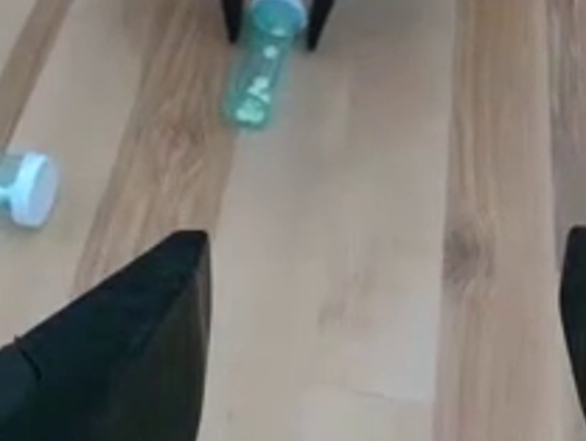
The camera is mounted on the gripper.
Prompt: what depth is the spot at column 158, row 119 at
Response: 379 millimetres

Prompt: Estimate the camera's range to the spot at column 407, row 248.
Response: 352 millimetres

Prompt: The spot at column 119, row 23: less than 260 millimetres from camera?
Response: No

